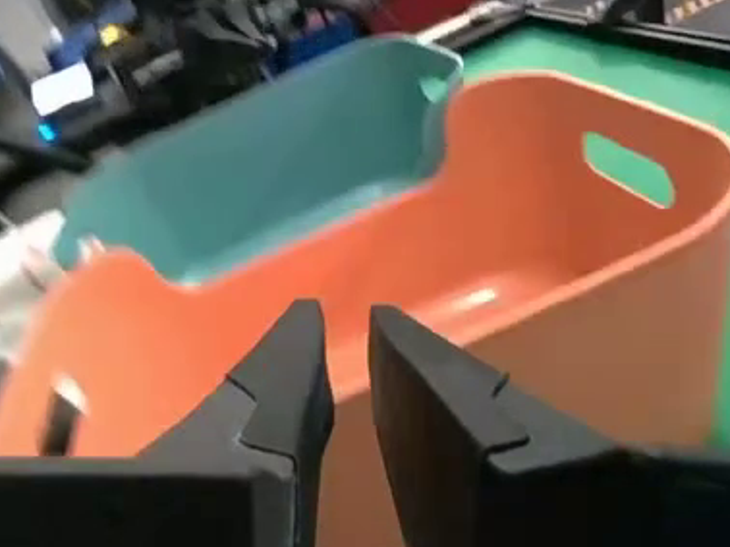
<question>On which side, left or right, of the fingers is the orange basket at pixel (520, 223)?</question>
<answer>Right for the orange basket.</answer>
<question>In the direction the gripper is pointing, how far off is the orange basket (centimetres)?</question>
<answer>That'd be 23.3 centimetres.</answer>
